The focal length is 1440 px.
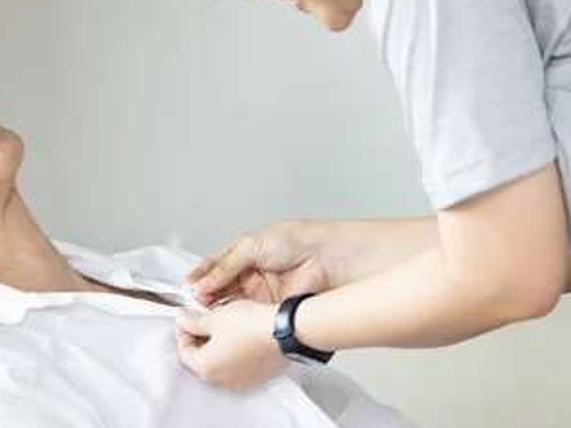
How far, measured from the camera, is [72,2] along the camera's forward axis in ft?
10.8

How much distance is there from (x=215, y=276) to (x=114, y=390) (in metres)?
0.21

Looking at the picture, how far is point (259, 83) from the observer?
325 centimetres

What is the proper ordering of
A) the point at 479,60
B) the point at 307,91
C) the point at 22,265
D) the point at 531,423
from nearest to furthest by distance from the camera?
the point at 479,60 → the point at 22,265 → the point at 531,423 → the point at 307,91

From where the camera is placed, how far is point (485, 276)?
1231 mm

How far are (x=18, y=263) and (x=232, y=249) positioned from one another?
0.28 meters

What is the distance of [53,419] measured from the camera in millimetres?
1587

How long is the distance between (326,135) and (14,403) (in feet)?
5.69

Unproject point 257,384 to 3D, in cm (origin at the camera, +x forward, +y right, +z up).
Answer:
(170, -3, -20)

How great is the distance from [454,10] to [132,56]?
2.22m

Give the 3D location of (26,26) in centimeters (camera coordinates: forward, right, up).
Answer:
(333, -61, 44)

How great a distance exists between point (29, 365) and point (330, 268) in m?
0.43

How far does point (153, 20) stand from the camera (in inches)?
129

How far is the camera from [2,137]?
1.84m

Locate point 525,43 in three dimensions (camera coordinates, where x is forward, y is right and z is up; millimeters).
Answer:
(1176, 194, 138)

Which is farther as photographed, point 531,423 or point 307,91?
point 307,91

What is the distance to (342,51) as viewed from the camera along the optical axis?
319 centimetres

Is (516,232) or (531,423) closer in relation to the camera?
(516,232)

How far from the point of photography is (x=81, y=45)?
10.9ft

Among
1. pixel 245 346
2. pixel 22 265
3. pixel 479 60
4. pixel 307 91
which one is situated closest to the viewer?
pixel 479 60

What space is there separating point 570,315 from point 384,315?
3.94ft

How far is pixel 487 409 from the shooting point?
2341mm

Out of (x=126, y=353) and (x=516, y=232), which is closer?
(x=516, y=232)
